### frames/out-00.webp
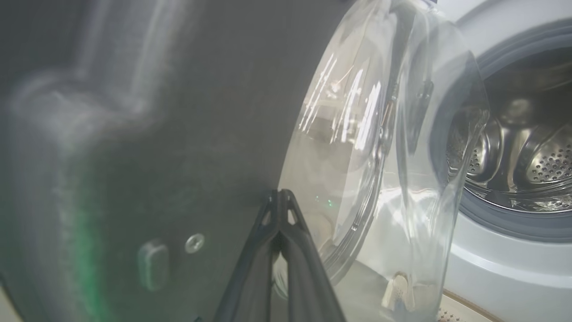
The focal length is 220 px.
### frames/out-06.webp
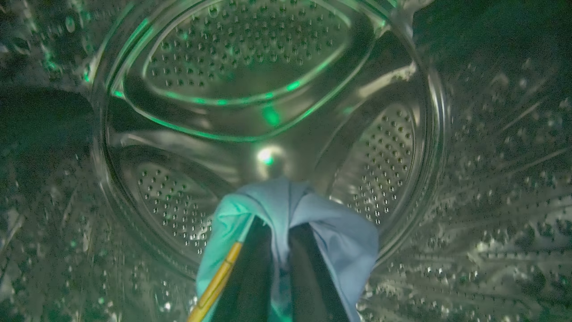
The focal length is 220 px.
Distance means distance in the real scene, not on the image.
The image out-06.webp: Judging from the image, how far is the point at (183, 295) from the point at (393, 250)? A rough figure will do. 33 cm
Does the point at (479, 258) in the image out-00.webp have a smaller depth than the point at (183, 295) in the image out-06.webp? nope
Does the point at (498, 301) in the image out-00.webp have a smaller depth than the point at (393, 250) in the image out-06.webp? nope
